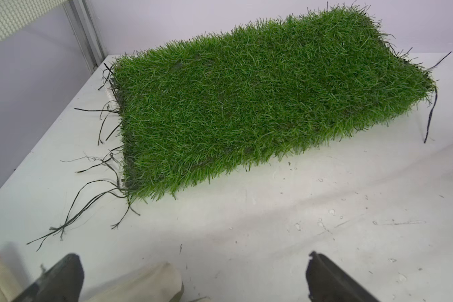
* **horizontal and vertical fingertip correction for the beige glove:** 0.046 metres to the left and 0.058 metres down
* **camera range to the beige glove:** 0.139 metres
